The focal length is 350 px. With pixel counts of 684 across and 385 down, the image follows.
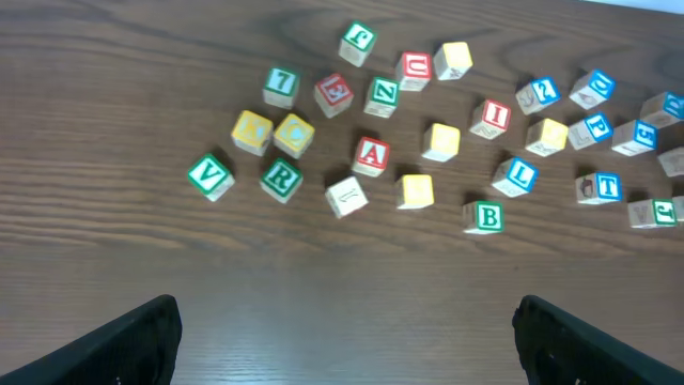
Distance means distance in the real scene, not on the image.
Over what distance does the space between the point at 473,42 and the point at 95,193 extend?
0.457 meters

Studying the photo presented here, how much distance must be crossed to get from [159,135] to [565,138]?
44.2cm

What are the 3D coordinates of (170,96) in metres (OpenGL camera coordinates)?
(-0.182, 0.101, -0.361)

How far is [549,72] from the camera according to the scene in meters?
0.446

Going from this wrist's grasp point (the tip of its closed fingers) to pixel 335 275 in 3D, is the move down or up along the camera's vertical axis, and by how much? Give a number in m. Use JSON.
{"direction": "down", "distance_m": 0.049}

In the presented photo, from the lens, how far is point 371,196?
0.373m

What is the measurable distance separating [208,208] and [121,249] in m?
0.087

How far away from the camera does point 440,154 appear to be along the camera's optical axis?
0.371 meters

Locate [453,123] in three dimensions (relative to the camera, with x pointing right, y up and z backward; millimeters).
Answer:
(128, 82, -407)

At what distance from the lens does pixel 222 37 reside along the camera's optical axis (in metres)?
0.383

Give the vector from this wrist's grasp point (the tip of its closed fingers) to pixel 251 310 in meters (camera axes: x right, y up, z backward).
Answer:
(-0.088, -0.079, -0.236)

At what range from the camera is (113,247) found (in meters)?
0.323

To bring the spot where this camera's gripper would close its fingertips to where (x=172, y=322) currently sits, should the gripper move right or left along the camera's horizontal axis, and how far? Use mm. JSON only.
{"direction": "left", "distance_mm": 46}

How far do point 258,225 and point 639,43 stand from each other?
572 mm

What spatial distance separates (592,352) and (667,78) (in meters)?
0.603

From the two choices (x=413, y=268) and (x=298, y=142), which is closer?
(x=298, y=142)

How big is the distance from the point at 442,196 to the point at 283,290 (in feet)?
0.649

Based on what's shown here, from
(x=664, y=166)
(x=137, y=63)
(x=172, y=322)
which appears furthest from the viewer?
(x=664, y=166)

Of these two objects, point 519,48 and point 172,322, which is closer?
point 172,322

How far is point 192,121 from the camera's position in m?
0.359

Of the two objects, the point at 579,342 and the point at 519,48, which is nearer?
the point at 579,342

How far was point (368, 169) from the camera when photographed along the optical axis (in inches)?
14.00

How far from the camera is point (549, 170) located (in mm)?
416

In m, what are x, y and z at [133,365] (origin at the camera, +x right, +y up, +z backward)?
(-0.048, -0.039, -0.077)

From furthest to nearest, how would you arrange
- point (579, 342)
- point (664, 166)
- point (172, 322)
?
point (664, 166)
point (172, 322)
point (579, 342)

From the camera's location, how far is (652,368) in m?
0.059

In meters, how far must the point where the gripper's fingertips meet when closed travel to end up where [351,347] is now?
0.271
